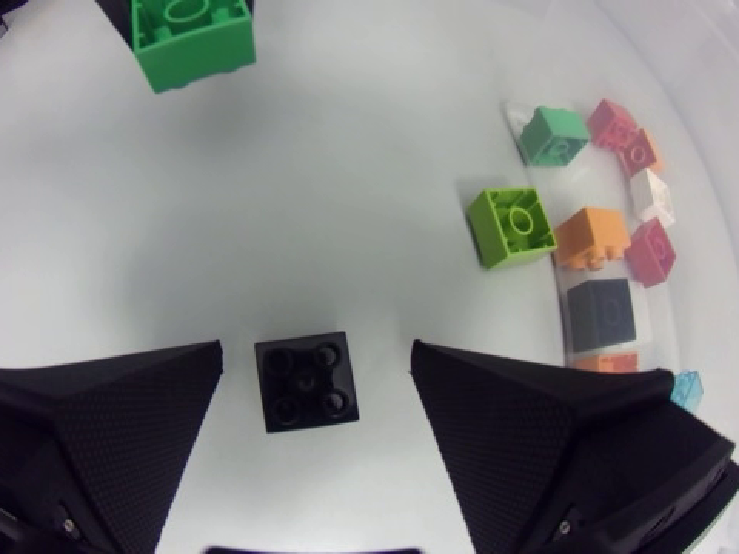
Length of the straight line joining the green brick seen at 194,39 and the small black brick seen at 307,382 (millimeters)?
108 mm
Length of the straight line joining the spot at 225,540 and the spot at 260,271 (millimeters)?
116 mm
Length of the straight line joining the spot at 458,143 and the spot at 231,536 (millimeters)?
217 mm
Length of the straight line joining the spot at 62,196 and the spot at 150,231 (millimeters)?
65 mm
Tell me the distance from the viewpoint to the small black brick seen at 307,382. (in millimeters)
111 mm
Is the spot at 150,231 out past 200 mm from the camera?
nope
